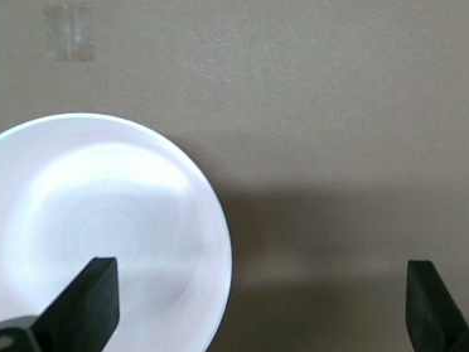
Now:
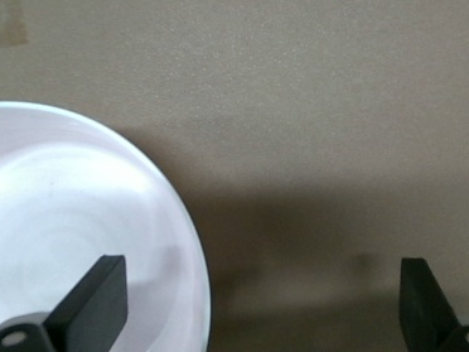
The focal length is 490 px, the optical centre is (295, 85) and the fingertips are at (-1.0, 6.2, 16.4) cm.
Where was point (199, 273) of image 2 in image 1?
[222, 250]
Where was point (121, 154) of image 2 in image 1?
[164, 154]
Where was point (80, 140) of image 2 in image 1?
[131, 141]
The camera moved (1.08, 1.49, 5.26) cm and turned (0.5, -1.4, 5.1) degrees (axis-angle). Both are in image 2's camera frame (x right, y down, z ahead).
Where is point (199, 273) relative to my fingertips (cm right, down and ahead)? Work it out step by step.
Match in image 1: (222, 250)
Lens distortion: small
With the camera's turn undone = (222, 250) rotated by (-0.5, 1.4, -5.1) degrees = (249, 260)
Parallax in x = 249 - 199 = 50 px
Pixels from centre = 249 - 295 = -46 px
Depth = (focal length * move right - pixels from centre * move ahead) / parallax = (490 * 1.08 - (-46) * 5.26) / 50 = (529.2 - (-241.96)) / 50 = 771.16 / 50 = 15.4 cm
Right of the camera = (x - centre x) * depth / focal length = (199 - 295) * 15.4 / 490 = -3.0 cm
Down from the camera = (y - centre y) * depth / focal length = (273 - 85) * 15.4 / 490 = 5.9 cm
Offset = (right, down, depth) - fingertips = (-3.0, 5.9, 15.4) - (-1.0, 6.2, 16.4) = (-2.0, -0.3, -1.0) cm
Between the fingers? yes
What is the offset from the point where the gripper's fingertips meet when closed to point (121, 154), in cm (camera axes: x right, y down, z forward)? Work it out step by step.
Match in image 1: (164, 154)
Lens distortion: small
With the camera's turn undone = (164, 154) rotated by (-0.5, 1.4, -5.1) degrees = (183, 169)
Parallax in x = 183 - 121 = 62 px
Pixels from centre = 183 - 295 = -112 px
Depth = (focal length * move right - pixels from centre * move ahead) / parallax = (490 * 1.08 - (-112) * 5.26) / 62 = (529.2 - (-589.12)) / 62 = 1118.32 / 62 = 18.0 cm
Right of the camera = (x - centre x) * depth / focal length = (121 - 295) * 18.0 / 490 = -6.4 cm
Down from the camera = (y - centre y) * depth / focal length = (154 - 85) * 18.0 / 490 = 2.5 cm
Offset = (right, down, depth) - fingertips = (-6.4, 2.5, 18.0) - (-1.0, 6.2, 16.4) = (-5.4, -3.7, 1.6) cm
Between the fingers? no
